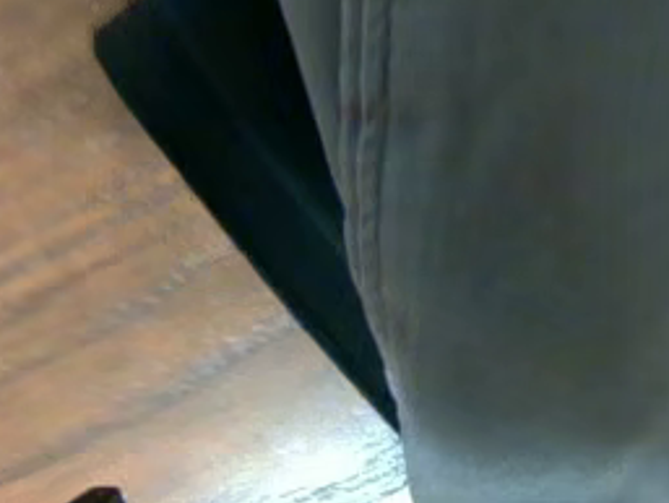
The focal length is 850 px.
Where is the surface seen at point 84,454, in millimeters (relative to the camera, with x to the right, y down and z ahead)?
(-49, 40, 171)

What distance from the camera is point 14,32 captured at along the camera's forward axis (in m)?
0.16

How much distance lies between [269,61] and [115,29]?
0.098ft

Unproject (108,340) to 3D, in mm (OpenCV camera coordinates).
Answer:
(-43, 17, 167)

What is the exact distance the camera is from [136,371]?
0.548 feet

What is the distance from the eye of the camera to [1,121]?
16.4 centimetres

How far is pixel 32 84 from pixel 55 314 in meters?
0.04

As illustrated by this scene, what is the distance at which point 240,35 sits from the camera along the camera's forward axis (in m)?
0.14

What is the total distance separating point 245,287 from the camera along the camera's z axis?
0.16m

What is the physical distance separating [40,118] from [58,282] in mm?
31

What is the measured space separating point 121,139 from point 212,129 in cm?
2.3

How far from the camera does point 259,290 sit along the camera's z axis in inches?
6.34

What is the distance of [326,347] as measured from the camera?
0.509 ft

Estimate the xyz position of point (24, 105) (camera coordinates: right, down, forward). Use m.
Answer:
(-0.057, -0.027, 0.162)

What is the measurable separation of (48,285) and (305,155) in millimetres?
60

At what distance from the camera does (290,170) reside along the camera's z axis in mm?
145

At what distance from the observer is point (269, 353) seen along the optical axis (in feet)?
0.53

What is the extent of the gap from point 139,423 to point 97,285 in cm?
2.8
